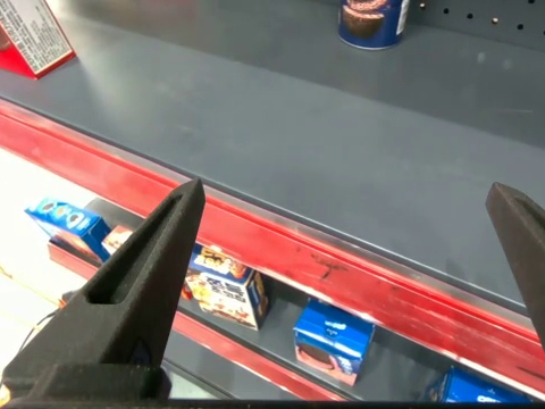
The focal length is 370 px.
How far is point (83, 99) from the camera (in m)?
0.317
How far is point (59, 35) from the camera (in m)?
0.342
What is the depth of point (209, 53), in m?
0.361
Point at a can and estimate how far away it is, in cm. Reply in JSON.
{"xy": [372, 18], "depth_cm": 34.8}
